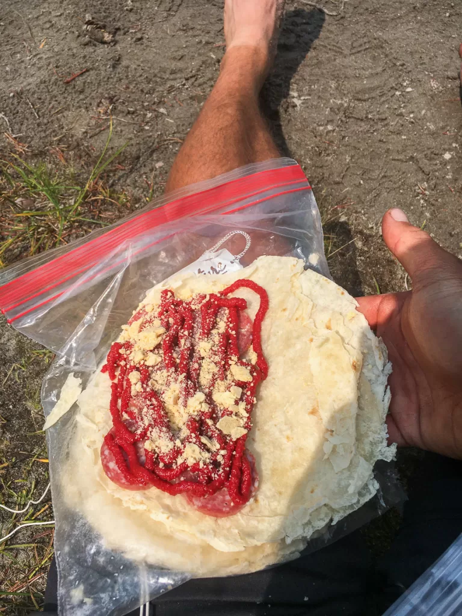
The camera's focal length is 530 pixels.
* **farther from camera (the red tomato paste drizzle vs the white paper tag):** white paper tag
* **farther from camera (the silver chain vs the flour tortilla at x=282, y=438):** silver chain
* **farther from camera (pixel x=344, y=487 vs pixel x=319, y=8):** pixel x=319, y=8
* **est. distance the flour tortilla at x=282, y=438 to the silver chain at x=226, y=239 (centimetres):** 15.6
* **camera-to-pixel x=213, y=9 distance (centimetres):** 53.2
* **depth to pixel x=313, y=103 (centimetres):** 50.6
